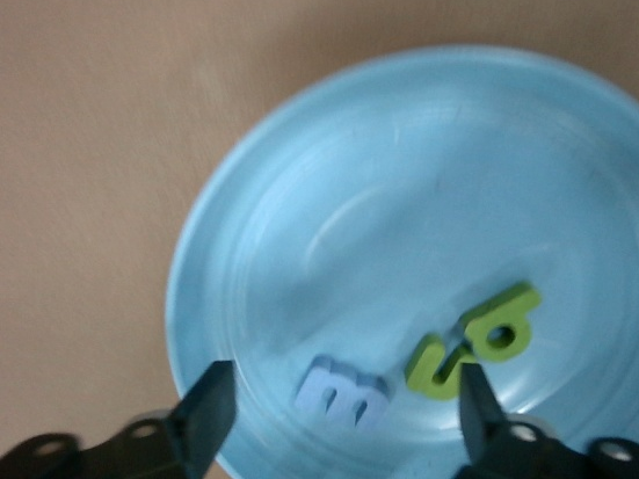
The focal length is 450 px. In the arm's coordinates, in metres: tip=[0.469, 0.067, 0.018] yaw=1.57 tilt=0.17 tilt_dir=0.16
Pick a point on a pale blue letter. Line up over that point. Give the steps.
Pale blue letter: pixel (341, 392)
Spot straight below the gripper: (348, 360)
Error right in the picture ≈ -0.004 m
Error up in the picture ≈ -0.013 m
Picture right, in the arm's axes = (cos(yaw), sin(yaw)) = (cos(1.57), sin(1.57)) = (0.001, 1.000)
Picture up, in the arm's axes = (-sin(yaw), cos(yaw)) = (-1.000, 0.001)
Move = error right × picture right + error up × picture up = -0.004 × (0.001, 1.000) + (-0.013) × (-1.000, 0.001) = (0.013, -0.004) m
New position = tip + move = (0.469, 0.067) + (0.013, -0.004) = (0.482, 0.063) m
Length of the move = √(0.013² + (-0.004)²) = 0.014 m
Lined up already (within 0.02 m)? 0.014 < 0.02, so yes
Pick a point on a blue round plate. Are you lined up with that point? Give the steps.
Blue round plate: pixel (441, 126)
Spot straight below the gripper: (348, 360)
Error right in the picture ≈ 0.035 m
Error up in the picture ≈ 0.094 m
Picture right, in the arm's axes = (cos(yaw), sin(yaw)) = (cos(1.57), sin(1.57)) = (0.001, 1.000)
Picture up, in the arm's axes = (-sin(yaw), cos(yaw)) = (-1.000, 0.001)
Move = error right × picture right + error up × picture up = 0.035 × (0.001, 1.000) + 0.094 × (-1.000, 0.001) = (-0.094, 0.035) m
New position = tip + move = (0.469, 0.067) + (-0.094, 0.035) = (0.375, 0.102) m
Length of the move = √((-0.094)² + 0.035²) = 0.100 m
Lined up (within 0.02 m)? 0.100 ≥ 0.02, so no
